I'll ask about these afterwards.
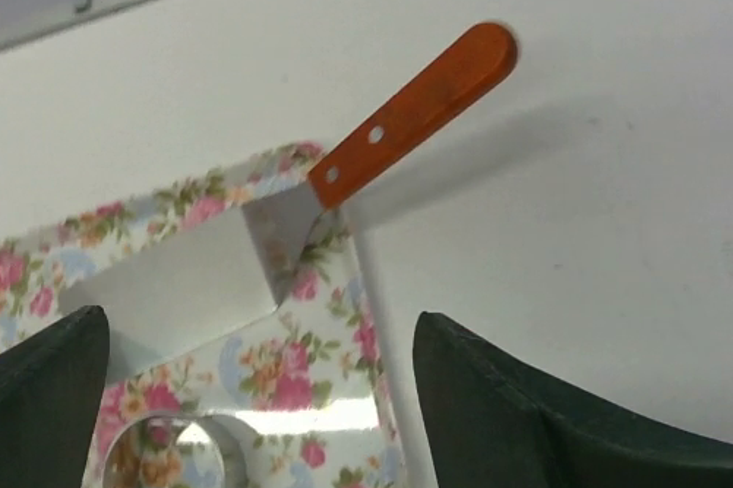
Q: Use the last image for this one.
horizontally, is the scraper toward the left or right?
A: left
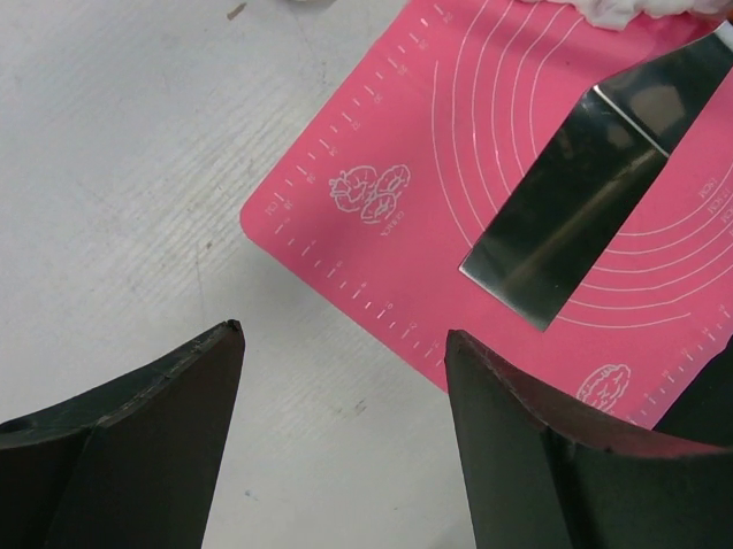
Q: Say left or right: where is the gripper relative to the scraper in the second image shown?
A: left
